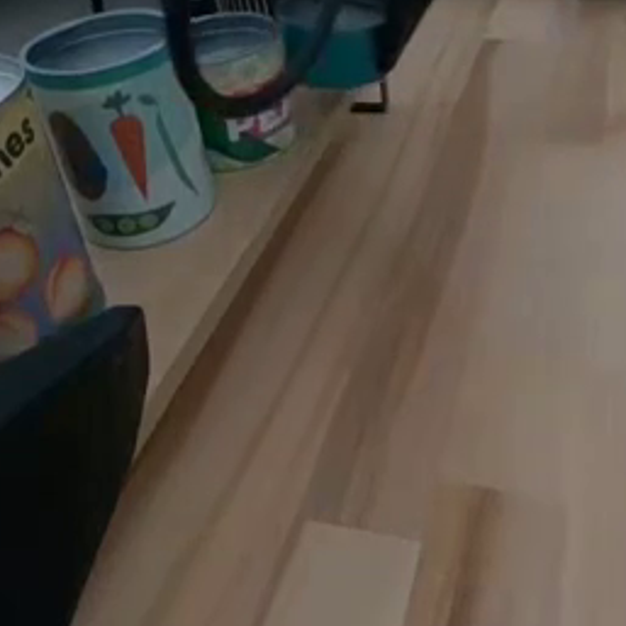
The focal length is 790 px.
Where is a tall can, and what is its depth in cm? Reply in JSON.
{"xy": [115, 103], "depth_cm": 30.0}
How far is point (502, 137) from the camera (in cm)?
47.8
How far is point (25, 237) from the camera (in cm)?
25.8
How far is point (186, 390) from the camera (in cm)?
33.1
